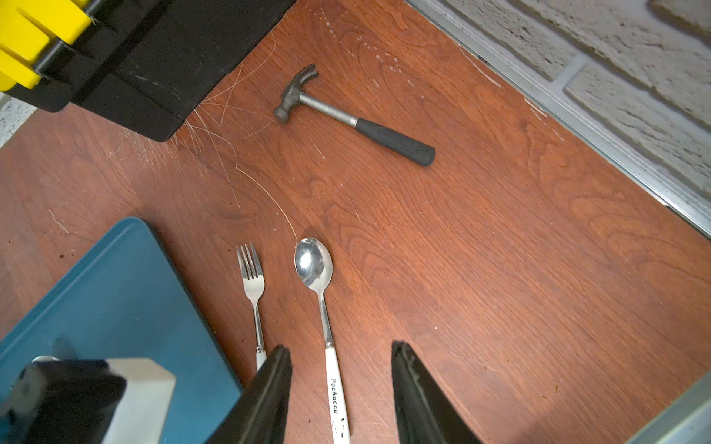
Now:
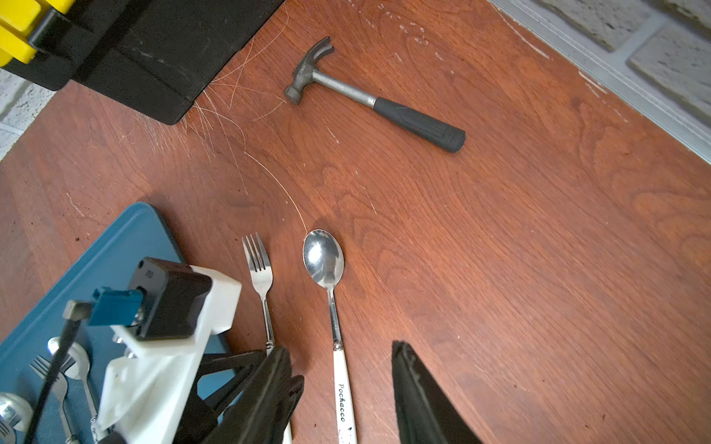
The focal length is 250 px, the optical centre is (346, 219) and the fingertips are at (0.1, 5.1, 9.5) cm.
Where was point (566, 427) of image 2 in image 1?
[527, 399]
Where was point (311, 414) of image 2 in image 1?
[305, 410]
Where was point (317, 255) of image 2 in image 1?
[308, 261]
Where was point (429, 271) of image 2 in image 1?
[408, 271]
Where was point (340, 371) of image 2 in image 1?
[332, 367]
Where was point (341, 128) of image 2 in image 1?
[326, 145]
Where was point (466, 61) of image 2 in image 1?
[434, 88]
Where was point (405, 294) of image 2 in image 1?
[388, 293]
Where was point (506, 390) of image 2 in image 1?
[478, 372]
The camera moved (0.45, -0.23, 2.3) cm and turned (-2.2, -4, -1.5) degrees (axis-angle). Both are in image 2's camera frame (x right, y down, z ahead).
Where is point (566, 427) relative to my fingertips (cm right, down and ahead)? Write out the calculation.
Same point in image 1: (527, 399)
Lens distortion: small
Corrected for the turn = (527, 399) rotated by (2.2, 4, 1.5) degrees = (545, 399)
Shift in y = 399 - 427 = -28 px
Pixels from centre = 399 - 219 = 180 px
Depth = (focal length · move down - pixels from centre · move ahead) / shift = (250 · (-0.23) - 180 · 2.3) / (-28) = (-57.5 - 414) / (-28) = -471.5 / (-28) = 16.8 cm
Right of the camera ≈ 14.9 cm
Down from the camera ≈ 13.1 cm
Offset = (right, down, depth) - fingertips = (14.9, 13.1, 16.8) - (0.1, 5.1, 9.5) = (14.8, 8.0, 7.3) cm
Between the fingers? no
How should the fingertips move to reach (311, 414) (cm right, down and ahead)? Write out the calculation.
Same point in image 1: (305, 410)
Lens distortion: small
Corrected for the turn = (305, 410) rotated by (2.2, 4, 1.5) degrees = (319, 393)
Shift in y = 393 - 414 = -21 px
Pixels from centre = 393 - 219 = 174 px
Depth = (focal length · move down - pixels from centre · move ahead) / shift = (250 · (-0.23) - 174 · 2.3) / (-21) = (-57.5 - 400.2) / (-21) = -457.7 / (-21) = 21.8 cm
Right of the camera ≈ -3.0 cm
Down from the camera ≈ 15.9 cm
Offset = (right, down, depth) - fingertips = (-3.0, 15.9, 21.8) - (0.1, 5.1, 9.5) = (-3.1, 10.8, 12.3) cm
Between the fingers? no
